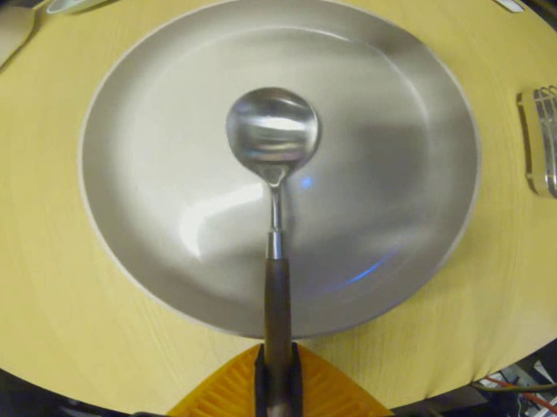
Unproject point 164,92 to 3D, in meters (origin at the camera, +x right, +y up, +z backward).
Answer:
(-0.062, 0.076, -0.129)

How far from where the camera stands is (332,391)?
0.080 metres

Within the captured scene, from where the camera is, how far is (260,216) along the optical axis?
13.8 cm

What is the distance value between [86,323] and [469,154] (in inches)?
11.10

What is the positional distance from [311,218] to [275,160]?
1.51 inches

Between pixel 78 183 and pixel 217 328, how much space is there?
0.447 ft

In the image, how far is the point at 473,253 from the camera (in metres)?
0.146

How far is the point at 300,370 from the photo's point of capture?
96mm

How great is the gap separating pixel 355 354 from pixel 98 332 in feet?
0.623

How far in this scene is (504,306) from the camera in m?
0.150

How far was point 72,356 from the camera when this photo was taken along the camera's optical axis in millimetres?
158

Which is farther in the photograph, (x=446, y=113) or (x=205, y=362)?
(x=205, y=362)

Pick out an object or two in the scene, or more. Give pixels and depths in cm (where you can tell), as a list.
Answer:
- pale wooden table [11, 269]
- spoon [274, 135]: 12.9 cm
- round grey plate [144, 112]: 12.8 cm

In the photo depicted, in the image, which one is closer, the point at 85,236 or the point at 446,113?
the point at 446,113

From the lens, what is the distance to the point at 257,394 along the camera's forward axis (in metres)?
0.080

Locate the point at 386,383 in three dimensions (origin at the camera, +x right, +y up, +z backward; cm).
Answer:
(8.3, -14.8, -15.4)

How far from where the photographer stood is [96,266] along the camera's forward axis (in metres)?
0.148

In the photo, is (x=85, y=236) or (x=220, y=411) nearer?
(x=220, y=411)
